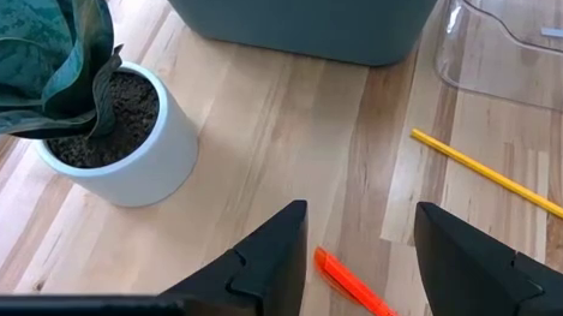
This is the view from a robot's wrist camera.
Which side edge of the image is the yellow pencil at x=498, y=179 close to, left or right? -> right
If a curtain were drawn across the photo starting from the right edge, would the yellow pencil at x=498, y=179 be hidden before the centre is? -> yes
